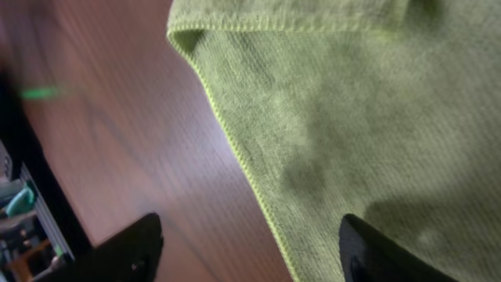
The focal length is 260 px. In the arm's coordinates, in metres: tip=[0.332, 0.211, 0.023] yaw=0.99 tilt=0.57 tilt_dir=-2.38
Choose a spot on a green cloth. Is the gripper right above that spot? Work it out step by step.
Green cloth: at (352, 83)
Where the gripper would land: (284, 195)
Error right in the picture ≈ 0.025 m
Error up in the picture ≈ 0.053 m
Picture right, in the arm's axes = (cos(yaw), sin(yaw)) = (cos(0.99), sin(0.99)) = (0.549, 0.836)
Picture up, in the arm's axes = (-sin(yaw), cos(yaw)) = (-0.836, 0.549)
Move = error right × picture right + error up × picture up = 0.025 × (0.549, 0.836) + 0.053 × (-0.836, 0.549) = (-0.031, 0.050) m
Target = tip + move = (0.332, 0.211) + (-0.031, 0.050) = (0.301, 0.261) m
Length of the move = √((-0.031)² + 0.050²) = 0.059 m
Lined up (within 0.02 m)? 0.059 ≥ 0.02, so no
